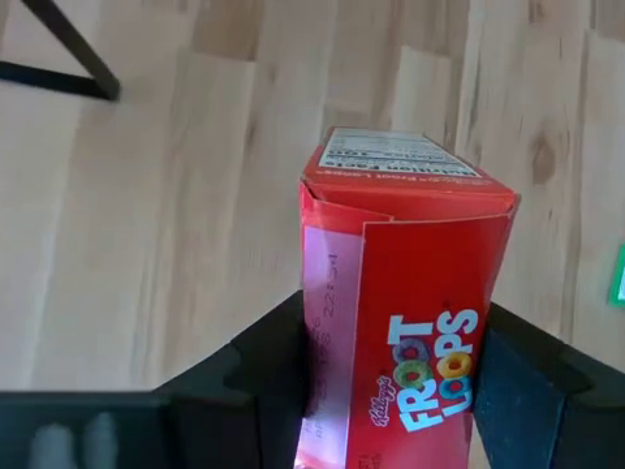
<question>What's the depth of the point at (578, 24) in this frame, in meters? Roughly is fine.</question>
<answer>0.29</answer>
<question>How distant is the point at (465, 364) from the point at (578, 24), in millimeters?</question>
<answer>315</answer>
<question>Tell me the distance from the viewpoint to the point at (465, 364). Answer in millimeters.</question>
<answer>83</answer>
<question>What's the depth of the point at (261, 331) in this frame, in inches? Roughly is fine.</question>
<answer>3</answer>
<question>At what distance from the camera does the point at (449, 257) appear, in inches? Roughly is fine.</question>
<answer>3</answer>
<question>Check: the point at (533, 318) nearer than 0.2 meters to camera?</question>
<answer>no</answer>
